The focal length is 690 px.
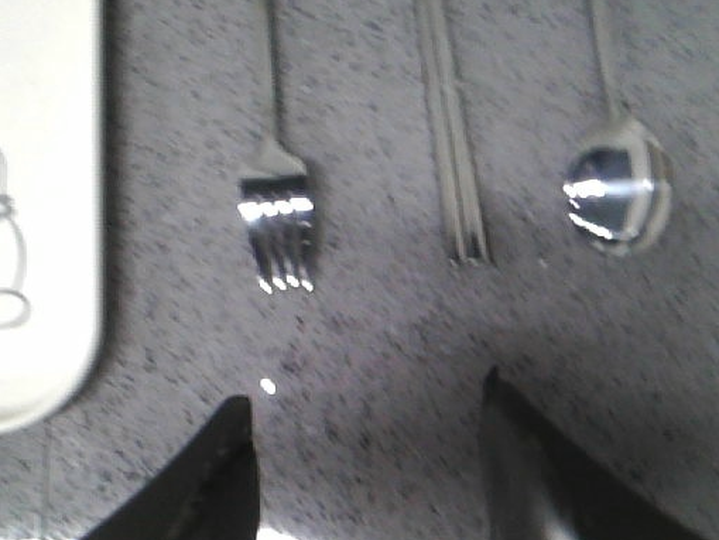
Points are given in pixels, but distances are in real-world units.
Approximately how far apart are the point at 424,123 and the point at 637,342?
0.109 m

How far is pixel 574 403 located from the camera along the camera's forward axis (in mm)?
240

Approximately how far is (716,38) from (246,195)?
189mm

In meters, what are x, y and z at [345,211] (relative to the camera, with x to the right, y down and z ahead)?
(-0.005, -0.022, 0.256)

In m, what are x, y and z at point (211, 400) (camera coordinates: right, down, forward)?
(-0.051, 0.045, 0.242)

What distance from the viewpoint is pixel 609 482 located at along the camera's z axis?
0.083 meters

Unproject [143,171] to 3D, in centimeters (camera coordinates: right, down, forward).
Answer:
(-8.1, -3.7, 26.0)

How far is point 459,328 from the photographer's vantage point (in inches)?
9.69

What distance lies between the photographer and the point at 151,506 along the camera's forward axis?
81 mm

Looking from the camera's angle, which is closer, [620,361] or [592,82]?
[620,361]

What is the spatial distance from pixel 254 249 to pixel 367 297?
4.5cm

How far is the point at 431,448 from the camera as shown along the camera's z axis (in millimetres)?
238

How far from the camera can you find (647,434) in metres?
0.238

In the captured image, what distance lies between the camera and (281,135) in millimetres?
262

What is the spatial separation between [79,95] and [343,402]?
0.502 ft

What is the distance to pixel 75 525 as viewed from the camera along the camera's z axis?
235 millimetres

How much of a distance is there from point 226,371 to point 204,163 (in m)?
0.078

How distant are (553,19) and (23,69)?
0.677ft

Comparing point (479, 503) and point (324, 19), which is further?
point (324, 19)

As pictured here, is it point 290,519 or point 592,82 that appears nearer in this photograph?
point 290,519

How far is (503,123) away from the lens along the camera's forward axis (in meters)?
0.262
